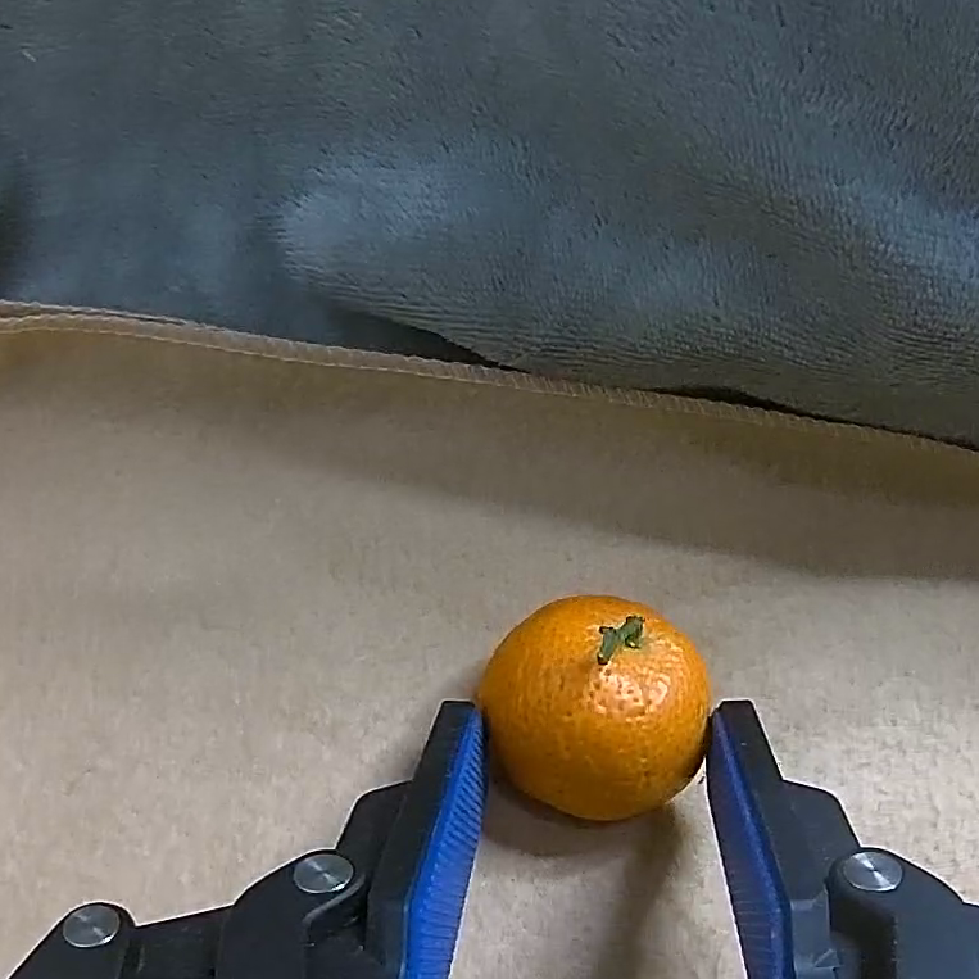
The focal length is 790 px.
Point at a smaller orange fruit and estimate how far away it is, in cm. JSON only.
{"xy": [595, 701], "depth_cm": 10.9}
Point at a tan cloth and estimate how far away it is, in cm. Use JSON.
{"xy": [68, 608], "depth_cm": 11.9}
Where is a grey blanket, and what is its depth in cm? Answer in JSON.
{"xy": [816, 41], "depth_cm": 10.4}
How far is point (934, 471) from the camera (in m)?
0.178
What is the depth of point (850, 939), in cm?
7.1
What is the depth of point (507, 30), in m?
0.111
